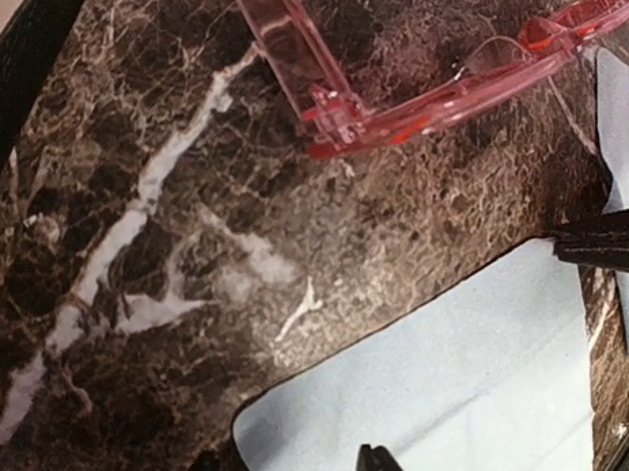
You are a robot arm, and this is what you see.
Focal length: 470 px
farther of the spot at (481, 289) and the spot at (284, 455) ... spot at (481, 289)
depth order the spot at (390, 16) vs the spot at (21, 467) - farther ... spot at (390, 16)
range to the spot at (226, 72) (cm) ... 11
